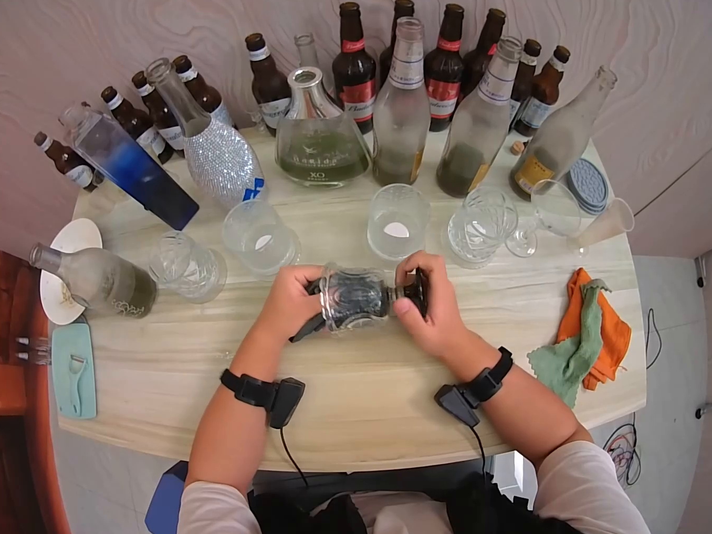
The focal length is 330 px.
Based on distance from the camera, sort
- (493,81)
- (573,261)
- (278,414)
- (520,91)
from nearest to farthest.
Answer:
(493,81) → (278,414) → (520,91) → (573,261)

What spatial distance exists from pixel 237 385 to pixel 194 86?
0.455m

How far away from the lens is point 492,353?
1.277ft

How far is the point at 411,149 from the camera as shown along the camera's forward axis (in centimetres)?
42.2

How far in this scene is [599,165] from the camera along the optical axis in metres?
0.542

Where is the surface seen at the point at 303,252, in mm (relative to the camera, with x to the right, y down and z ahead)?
(-80, -23, 489)

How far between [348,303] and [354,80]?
330 mm

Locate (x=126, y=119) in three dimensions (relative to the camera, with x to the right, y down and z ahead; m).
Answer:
(-0.394, -0.269, 0.418)

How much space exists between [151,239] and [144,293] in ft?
0.375

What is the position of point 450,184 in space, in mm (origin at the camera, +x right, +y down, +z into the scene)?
(151, -131, 487)

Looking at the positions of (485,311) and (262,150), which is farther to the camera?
(262,150)

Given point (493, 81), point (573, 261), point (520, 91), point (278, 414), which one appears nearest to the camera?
point (493, 81)

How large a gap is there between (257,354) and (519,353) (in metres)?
0.376

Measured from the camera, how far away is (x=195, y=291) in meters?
0.435

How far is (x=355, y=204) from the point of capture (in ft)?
1.659

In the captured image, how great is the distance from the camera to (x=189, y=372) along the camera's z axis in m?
0.422

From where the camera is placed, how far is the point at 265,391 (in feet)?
1.262

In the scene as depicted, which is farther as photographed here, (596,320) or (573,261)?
(573,261)

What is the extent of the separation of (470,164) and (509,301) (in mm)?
211

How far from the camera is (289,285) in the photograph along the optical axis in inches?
15.27

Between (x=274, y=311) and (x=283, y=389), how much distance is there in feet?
0.342

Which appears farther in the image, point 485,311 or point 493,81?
point 485,311

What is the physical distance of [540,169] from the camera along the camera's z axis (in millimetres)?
413
